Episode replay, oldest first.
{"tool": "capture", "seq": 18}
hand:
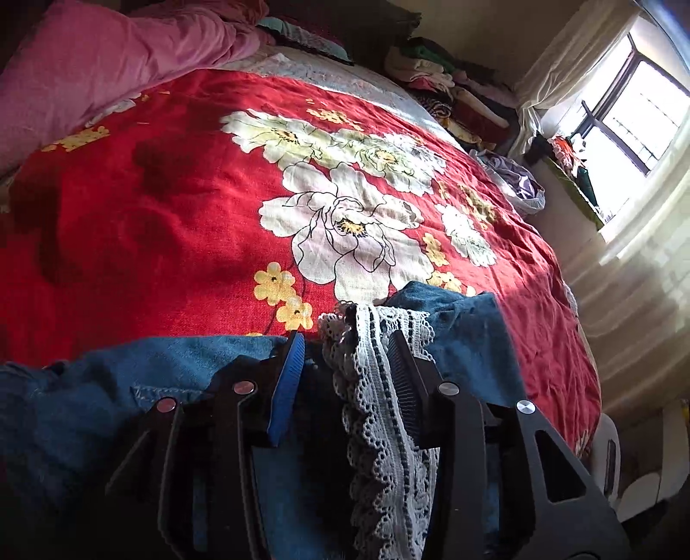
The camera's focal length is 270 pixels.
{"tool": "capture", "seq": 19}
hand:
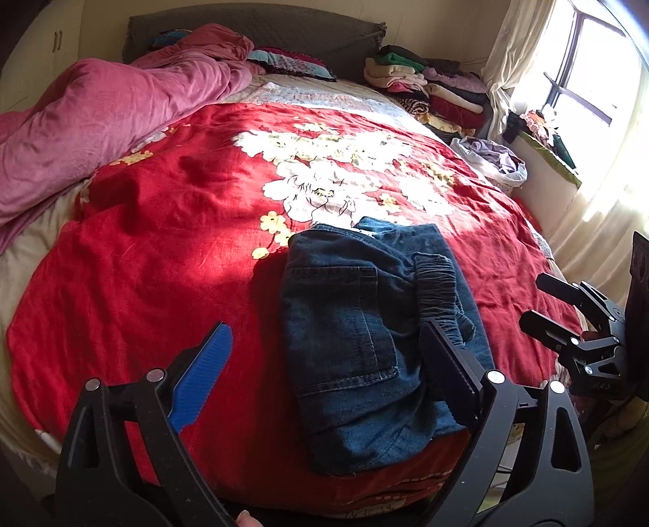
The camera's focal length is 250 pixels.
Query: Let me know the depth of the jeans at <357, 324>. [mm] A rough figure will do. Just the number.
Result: 161
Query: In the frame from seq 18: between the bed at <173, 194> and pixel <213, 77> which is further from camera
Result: pixel <213, 77>
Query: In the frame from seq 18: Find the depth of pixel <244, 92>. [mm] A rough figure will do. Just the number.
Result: 323
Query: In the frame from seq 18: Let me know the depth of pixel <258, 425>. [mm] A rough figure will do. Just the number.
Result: 64
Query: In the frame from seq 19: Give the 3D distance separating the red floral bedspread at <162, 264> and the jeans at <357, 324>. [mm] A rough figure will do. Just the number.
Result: 178
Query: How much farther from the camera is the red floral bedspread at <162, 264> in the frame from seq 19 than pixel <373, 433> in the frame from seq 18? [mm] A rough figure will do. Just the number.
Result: 89
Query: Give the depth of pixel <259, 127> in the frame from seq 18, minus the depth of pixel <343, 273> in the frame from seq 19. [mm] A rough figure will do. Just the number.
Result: 57
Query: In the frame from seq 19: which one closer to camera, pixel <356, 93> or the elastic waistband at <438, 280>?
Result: elastic waistband at <438, 280>
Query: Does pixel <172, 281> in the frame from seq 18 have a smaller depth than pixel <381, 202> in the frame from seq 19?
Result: yep
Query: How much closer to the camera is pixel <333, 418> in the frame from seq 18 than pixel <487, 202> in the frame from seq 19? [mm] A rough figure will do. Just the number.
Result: 300
